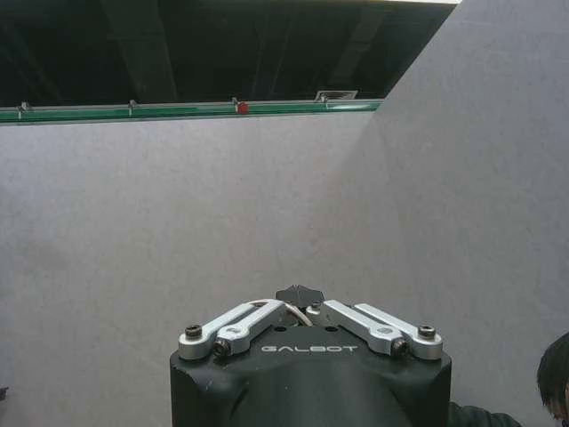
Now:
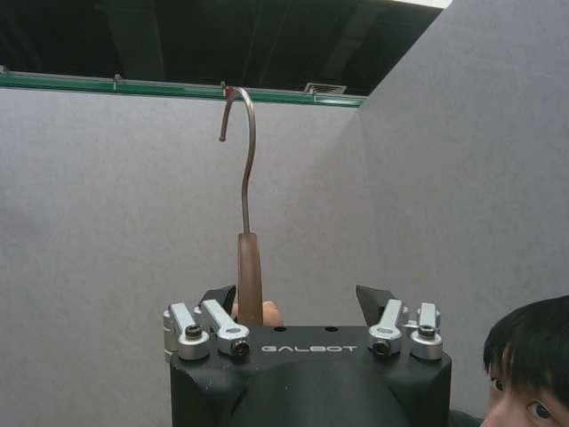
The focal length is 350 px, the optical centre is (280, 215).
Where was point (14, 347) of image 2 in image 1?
[51, 378]
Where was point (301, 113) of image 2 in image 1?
[317, 123]
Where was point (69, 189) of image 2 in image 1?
[94, 217]
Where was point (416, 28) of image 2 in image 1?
[427, 26]
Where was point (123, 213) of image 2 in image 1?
[147, 237]
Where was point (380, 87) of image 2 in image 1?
[395, 90]
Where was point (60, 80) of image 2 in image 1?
[78, 111]
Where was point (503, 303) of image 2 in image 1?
[551, 307]
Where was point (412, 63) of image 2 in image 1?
[428, 63]
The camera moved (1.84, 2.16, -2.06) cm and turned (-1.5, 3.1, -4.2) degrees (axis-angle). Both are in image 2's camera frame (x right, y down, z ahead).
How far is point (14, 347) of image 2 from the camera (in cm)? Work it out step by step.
Match in image 1: (51, 378)
Lens distortion: small
Without the rotation = (51, 378) rotated by (1.5, -3.1, 4.2) degrees = (14, 355)
Parallax in y = 355 - 347 = 8 px, too small to triangulate
Estimated depth ~ 126.3 cm
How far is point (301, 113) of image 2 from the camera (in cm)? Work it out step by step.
Match in image 1: (317, 123)
Lens distortion: small
Without the rotation = (317, 123) rotated by (1.5, -3.1, 4.2) degrees = (305, 116)
Parallax in x = 305 - 301 = 4 px, too small to triangulate
Estimated depth ~ 180.2 cm
